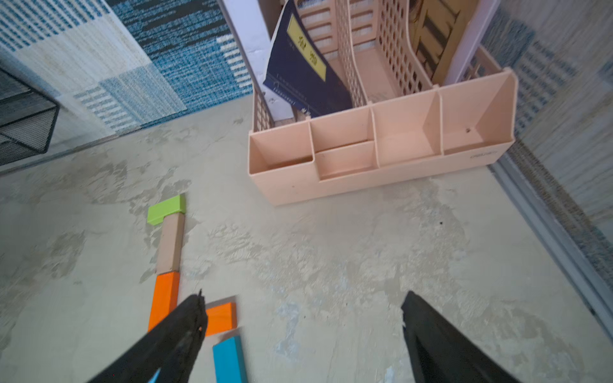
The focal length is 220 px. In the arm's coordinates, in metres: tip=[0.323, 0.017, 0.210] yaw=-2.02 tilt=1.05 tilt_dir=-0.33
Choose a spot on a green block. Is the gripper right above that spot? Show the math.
Green block: at (171, 206)
Spot straight below the gripper: (335, 330)
Offset right in the image ≈ -0.268 m
Offset up in the image ≈ 0.168 m
Image right, in the arm's axes = (cos(yaw), sin(yaw)) = (cos(-2.02), sin(-2.02)) = (-0.434, -0.901)
Image up, in the arm's axes = (-sin(yaw), cos(yaw)) = (0.901, -0.434)
Move = offset right × image right + offset up × image up = -0.268 × (-0.434, -0.901) + 0.168 × (0.901, -0.434) = (0.268, 0.169) m
Target = tip + move = (0.323, 0.017) + (0.268, 0.169) = (0.591, 0.186) m
Length of the move = √(0.268² + 0.169²) = 0.317 m
Lined up (within 0.02 m)? 0.317 ≥ 0.02, so no
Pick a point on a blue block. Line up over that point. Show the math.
Blue block: at (230, 359)
Spot straight below the gripper: (335, 330)
Offset right in the image ≈ -0.121 m
Offset up in the image ≈ -0.028 m
Image right, in the arm's axes = (cos(yaw), sin(yaw)) = (cos(-2.02), sin(-2.02)) = (-0.434, -0.901)
Image up, in the arm's axes = (-sin(yaw), cos(yaw)) = (0.901, -0.434)
Move = offset right × image right + offset up × image up = -0.121 × (-0.434, -0.901) + (-0.028) × (0.901, -0.434) = (0.027, 0.121) m
Target = tip + move = (0.323, 0.017) + (0.027, 0.121) = (0.350, 0.138) m
Length of the move = √(0.027² + 0.121²) = 0.124 m
Lined up before moving (within 0.02 m)? 0.124 ≥ 0.02, so no
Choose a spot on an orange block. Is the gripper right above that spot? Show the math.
Orange block: at (222, 314)
Spot straight below the gripper: (335, 330)
Offset right in the image ≈ -0.142 m
Offset up in the image ≈ 0.015 m
Image right, in the arm's axes = (cos(yaw), sin(yaw)) = (cos(-2.02), sin(-2.02)) = (-0.434, -0.901)
Image up, in the arm's axes = (-sin(yaw), cos(yaw)) = (0.901, -0.434)
Move = offset right × image right + offset up × image up = -0.142 × (-0.434, -0.901) + 0.015 × (0.901, -0.434) = (0.075, 0.121) m
Target = tip + move = (0.323, 0.017) + (0.075, 0.121) = (0.398, 0.138) m
Length of the move = √(0.075² + 0.121²) = 0.142 m
Lined up (within 0.02 m)? 0.142 ≥ 0.02, so no
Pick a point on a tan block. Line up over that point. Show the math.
Tan block: at (173, 225)
Spot straight below the gripper: (335, 330)
Offset right in the image ≈ -0.253 m
Offset up in the image ≈ 0.136 m
Image right, in the arm's axes = (cos(yaw), sin(yaw)) = (cos(-2.02), sin(-2.02)) = (-0.434, -0.901)
Image up, in the arm's axes = (-sin(yaw), cos(yaw)) = (0.901, -0.434)
Move = offset right × image right + offset up × image up = -0.253 × (-0.434, -0.901) + 0.136 × (0.901, -0.434) = (0.232, 0.169) m
Target = tip + move = (0.323, 0.017) + (0.232, 0.169) = (0.555, 0.186) m
Length of the move = √(0.232² + 0.169²) = 0.287 m
Lined up before moving (within 0.02 m)? 0.287 ≥ 0.02, so no
